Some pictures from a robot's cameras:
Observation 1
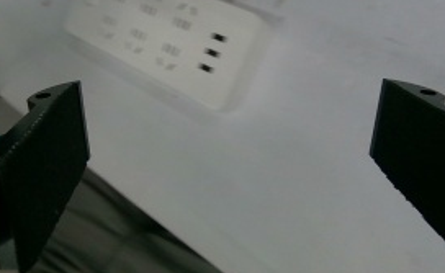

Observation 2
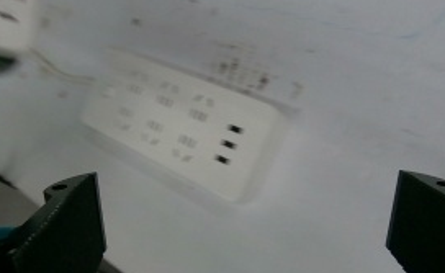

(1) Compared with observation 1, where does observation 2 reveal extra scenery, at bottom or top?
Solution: top
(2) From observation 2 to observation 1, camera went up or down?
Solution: down
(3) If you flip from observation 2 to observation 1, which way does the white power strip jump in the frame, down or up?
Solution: up
